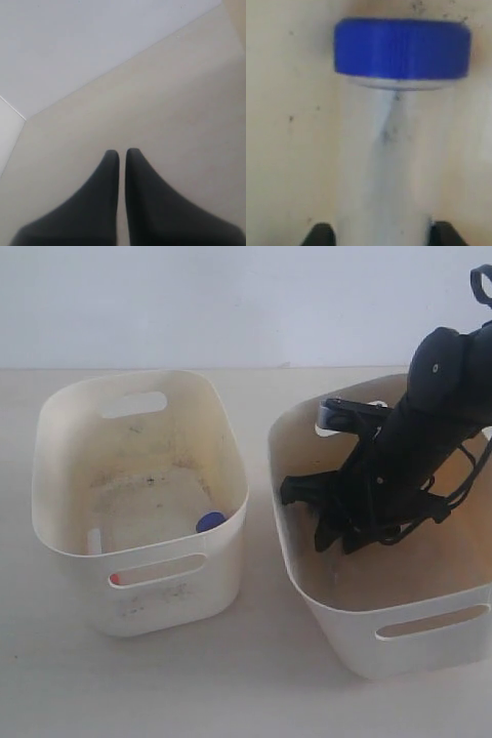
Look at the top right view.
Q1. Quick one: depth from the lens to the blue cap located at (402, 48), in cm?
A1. 9.5 cm.

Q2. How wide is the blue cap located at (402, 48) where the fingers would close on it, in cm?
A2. 1.3 cm.

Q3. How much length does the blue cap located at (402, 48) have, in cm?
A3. 3.2 cm.

